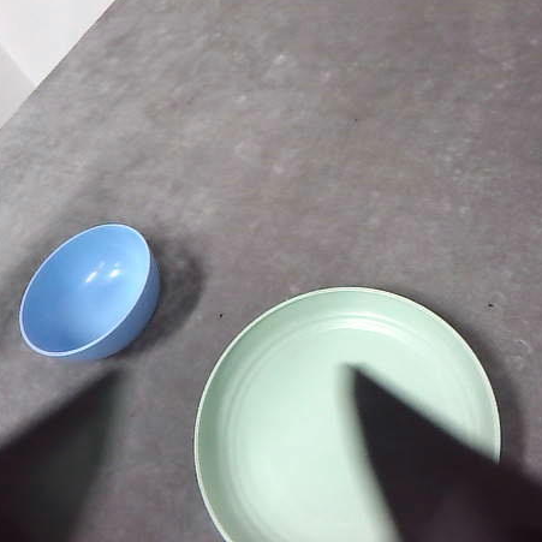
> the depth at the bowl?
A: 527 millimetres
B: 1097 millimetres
A
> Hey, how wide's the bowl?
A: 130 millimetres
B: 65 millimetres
A
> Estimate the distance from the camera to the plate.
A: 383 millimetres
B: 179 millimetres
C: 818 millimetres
A
